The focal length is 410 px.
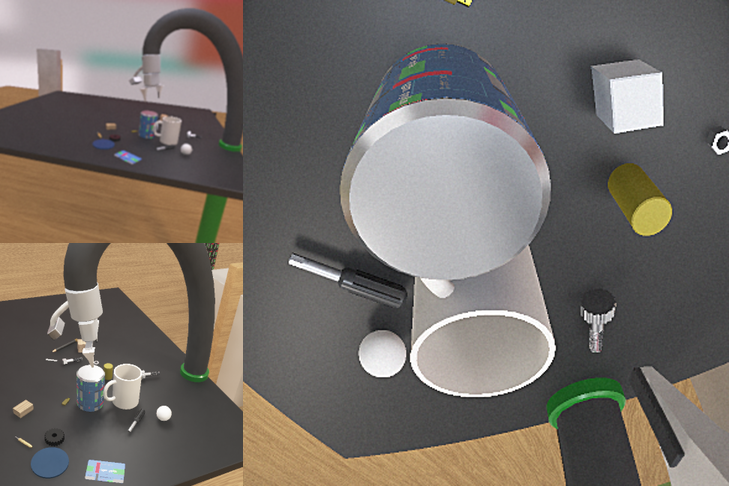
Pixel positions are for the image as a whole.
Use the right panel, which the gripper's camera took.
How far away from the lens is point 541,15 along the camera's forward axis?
0.20m

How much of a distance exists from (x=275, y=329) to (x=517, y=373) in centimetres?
22.5

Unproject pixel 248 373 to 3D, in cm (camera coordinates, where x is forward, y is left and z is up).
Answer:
(36.5, 24.8, -13.9)

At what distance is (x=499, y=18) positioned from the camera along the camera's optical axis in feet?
0.65

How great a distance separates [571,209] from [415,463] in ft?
9.05

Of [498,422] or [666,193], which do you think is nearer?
[666,193]

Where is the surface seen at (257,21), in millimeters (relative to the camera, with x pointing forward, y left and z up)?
(178, 122, 124)

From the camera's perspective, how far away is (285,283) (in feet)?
0.96

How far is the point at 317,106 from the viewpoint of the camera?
0.703 feet

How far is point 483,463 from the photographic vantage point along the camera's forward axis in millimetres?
2576

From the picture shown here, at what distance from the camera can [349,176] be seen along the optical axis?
0.420 feet

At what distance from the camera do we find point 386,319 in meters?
0.33

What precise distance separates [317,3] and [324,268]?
0.18 metres

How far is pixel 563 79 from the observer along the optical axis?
222 mm

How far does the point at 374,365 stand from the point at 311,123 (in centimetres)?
18.9

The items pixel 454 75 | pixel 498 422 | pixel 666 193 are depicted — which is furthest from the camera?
pixel 498 422

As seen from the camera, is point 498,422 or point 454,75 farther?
point 498,422
